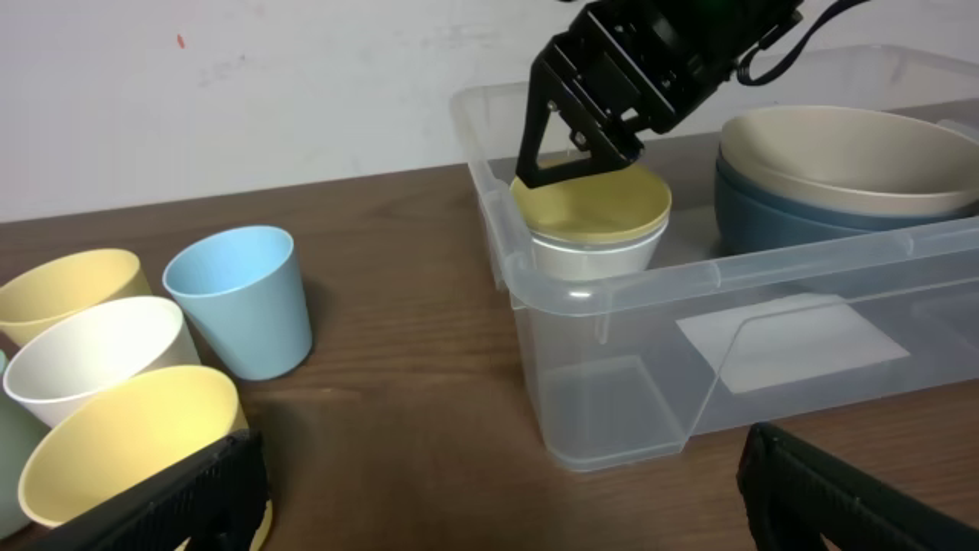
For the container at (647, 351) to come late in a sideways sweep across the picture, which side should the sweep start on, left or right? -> left
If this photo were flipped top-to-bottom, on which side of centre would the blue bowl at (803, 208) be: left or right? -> right
